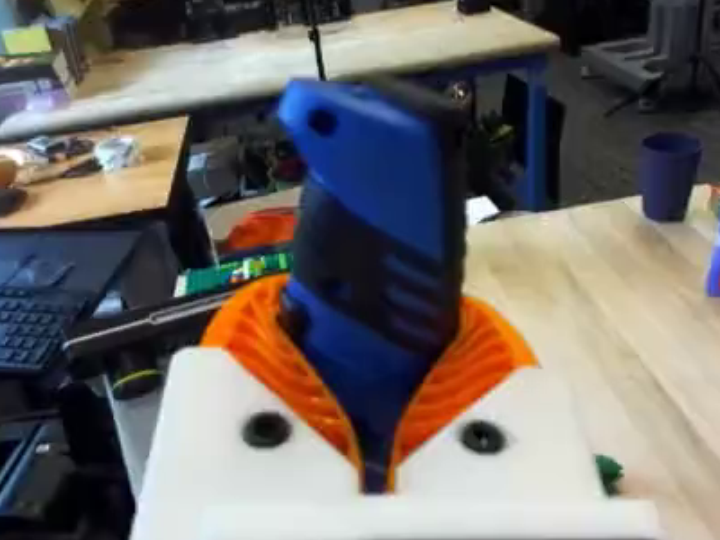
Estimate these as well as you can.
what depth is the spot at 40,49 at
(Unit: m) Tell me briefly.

Along the camera's viewing axis, the spot at 40,49 is 2.45 m out.

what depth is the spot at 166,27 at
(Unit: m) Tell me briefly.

Along the camera's viewing axis, the spot at 166,27 is 3.73 m out.

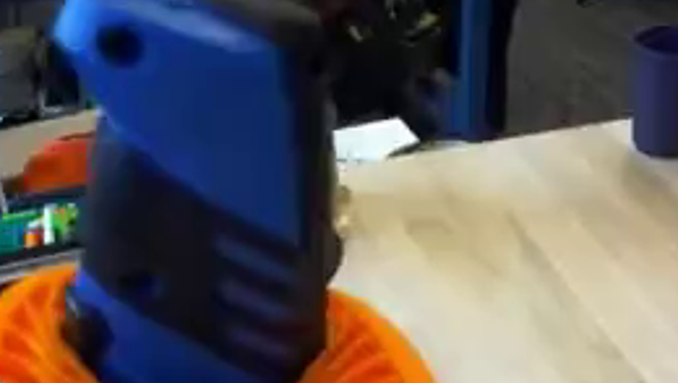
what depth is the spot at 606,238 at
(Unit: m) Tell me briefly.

Along the camera's viewing axis, the spot at 606,238 is 0.81 m out.

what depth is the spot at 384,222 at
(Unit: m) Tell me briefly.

Along the camera's viewing axis, the spot at 384,222 is 0.84 m out.

